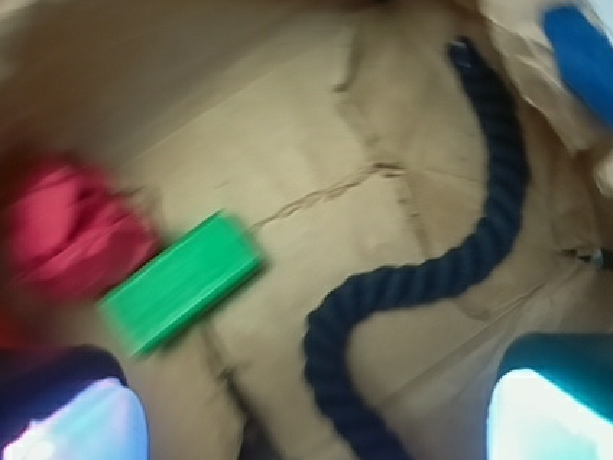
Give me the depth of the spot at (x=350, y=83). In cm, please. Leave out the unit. 21.7
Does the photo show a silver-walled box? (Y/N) N
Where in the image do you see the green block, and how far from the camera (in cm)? (x=181, y=282), 19.9 cm
